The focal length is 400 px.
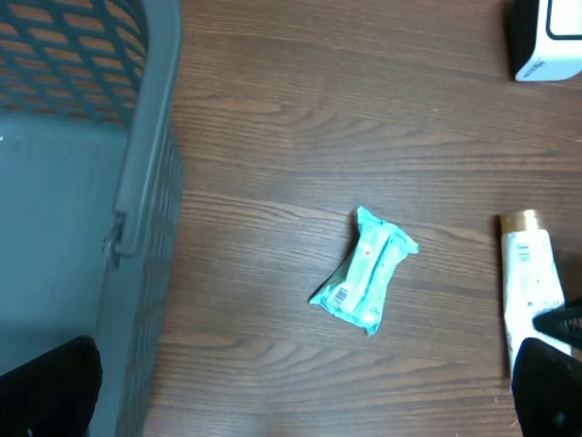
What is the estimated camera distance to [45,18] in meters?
0.285

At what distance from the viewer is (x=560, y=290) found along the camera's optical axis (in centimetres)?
44.7

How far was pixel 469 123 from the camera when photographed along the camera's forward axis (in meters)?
0.508

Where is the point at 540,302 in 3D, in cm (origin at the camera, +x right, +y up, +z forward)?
(28.9, -9.8, 44.5)

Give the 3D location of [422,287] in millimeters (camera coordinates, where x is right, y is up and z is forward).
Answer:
(160, -84, 475)

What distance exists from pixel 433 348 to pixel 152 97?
0.420 m

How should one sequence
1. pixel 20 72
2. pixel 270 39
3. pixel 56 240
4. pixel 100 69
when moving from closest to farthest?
pixel 100 69, pixel 20 72, pixel 56 240, pixel 270 39

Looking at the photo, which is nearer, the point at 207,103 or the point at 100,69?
the point at 100,69

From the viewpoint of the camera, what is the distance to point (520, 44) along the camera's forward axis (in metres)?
0.499

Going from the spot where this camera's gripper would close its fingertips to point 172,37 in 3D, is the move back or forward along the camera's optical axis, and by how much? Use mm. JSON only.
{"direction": "forward", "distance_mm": 108}

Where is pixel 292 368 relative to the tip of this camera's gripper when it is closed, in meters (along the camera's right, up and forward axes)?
(0.001, -0.138, 0.357)

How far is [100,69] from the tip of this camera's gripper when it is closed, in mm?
315

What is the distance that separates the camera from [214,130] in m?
0.482

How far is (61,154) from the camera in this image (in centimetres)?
46.0

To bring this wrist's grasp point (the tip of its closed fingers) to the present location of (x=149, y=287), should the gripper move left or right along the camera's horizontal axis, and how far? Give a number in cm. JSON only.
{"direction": "left", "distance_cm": 11.5}

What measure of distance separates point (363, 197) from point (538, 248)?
0.214m

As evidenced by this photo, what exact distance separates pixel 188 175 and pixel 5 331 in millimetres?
259

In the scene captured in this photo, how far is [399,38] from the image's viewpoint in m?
0.517

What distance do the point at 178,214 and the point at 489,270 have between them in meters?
0.386

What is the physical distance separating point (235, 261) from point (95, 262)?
15.7 centimetres

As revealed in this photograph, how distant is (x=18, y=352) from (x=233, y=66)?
408 millimetres

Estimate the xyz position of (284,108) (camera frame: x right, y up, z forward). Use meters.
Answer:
(-0.008, 0.137, 0.492)

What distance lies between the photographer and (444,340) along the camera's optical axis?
468mm

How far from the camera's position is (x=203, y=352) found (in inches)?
17.64

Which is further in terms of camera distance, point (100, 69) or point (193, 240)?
point (193, 240)

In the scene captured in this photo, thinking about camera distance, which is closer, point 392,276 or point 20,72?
point 20,72

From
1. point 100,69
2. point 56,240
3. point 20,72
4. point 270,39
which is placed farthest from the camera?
point 270,39
